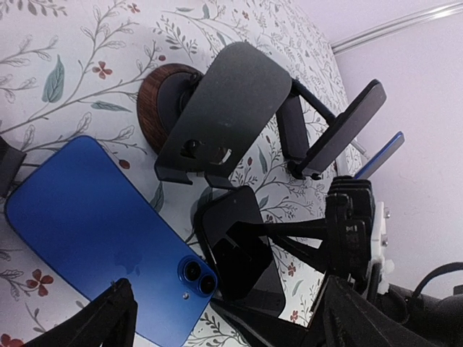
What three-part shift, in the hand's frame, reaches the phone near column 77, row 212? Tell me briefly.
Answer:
Estimate: 83 millimeters left, 16 millimeters up and 33 millimeters forward.
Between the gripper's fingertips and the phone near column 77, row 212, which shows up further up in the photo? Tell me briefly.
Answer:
In the photo, the phone near column 77, row 212 appears further up.
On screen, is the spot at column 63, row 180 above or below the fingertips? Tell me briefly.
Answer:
The spot at column 63, row 180 appears above the fingertips in the picture.
